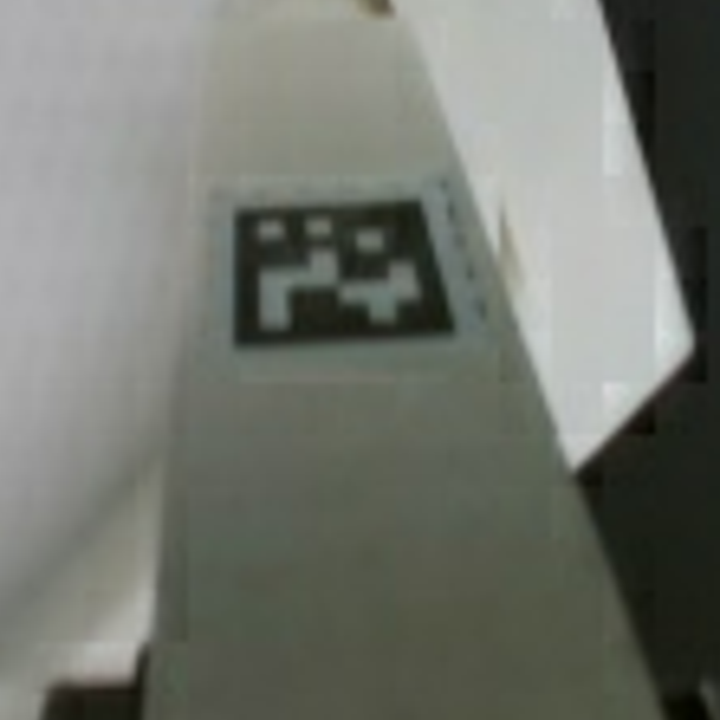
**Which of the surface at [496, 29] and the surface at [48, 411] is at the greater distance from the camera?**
the surface at [48, 411]

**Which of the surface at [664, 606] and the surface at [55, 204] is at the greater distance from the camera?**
the surface at [664, 606]

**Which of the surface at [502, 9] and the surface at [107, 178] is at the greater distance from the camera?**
the surface at [107, 178]

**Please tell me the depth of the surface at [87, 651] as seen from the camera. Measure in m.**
0.169 m

